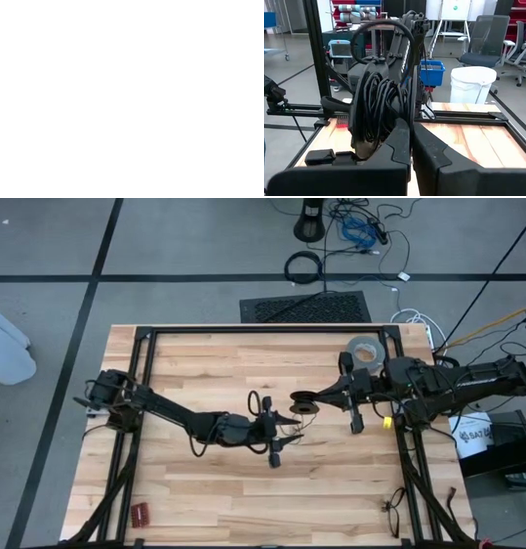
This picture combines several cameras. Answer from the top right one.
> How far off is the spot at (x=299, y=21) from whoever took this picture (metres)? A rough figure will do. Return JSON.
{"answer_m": 5.64}
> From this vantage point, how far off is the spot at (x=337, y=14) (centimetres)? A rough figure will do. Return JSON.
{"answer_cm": 348}
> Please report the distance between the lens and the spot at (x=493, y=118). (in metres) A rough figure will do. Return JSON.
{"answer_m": 0.73}
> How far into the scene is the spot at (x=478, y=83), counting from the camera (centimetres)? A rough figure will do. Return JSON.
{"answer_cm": 167}
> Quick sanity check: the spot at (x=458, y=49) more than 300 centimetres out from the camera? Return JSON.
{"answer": true}
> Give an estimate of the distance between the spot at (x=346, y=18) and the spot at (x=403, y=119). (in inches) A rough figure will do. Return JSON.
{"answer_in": 101}
